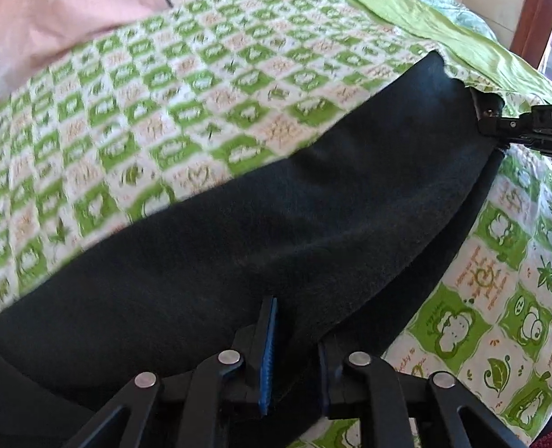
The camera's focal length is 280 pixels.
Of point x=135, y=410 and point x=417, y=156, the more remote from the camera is point x=417, y=156.
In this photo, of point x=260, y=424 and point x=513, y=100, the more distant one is point x=513, y=100.
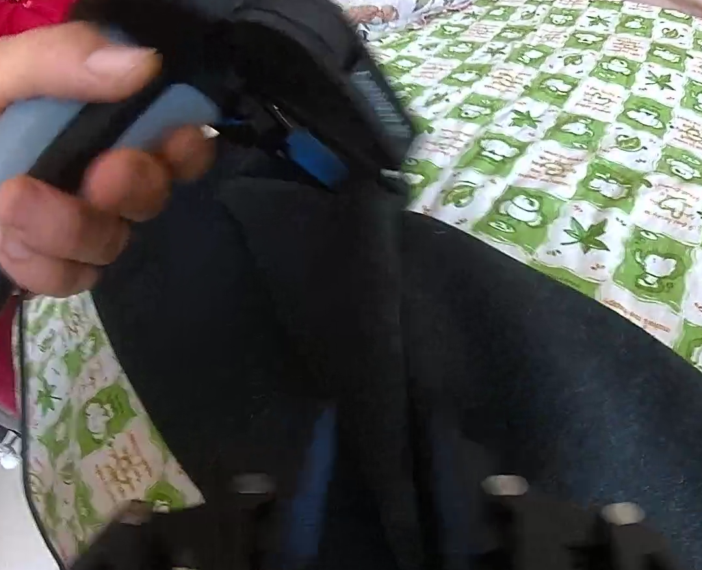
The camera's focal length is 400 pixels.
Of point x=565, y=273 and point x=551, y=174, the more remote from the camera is point x=551, y=174.
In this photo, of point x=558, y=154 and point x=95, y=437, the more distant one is point x=558, y=154.
